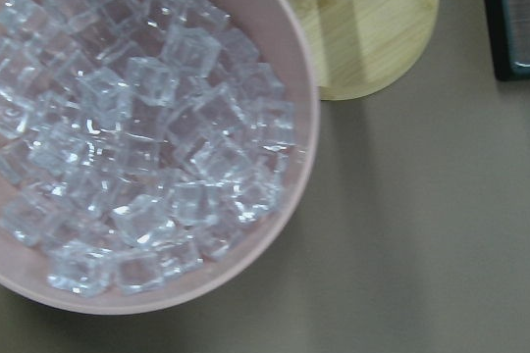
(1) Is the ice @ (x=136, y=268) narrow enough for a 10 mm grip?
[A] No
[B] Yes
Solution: [A] No
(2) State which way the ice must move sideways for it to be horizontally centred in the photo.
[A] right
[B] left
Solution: [A] right
